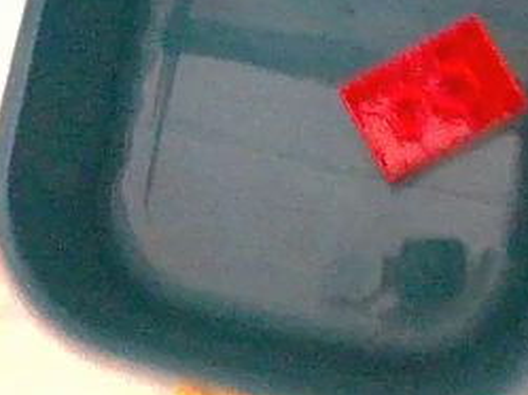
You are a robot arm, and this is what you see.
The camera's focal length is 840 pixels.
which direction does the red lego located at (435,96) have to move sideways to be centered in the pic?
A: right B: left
B: left
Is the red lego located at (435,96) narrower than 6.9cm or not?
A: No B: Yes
B: Yes
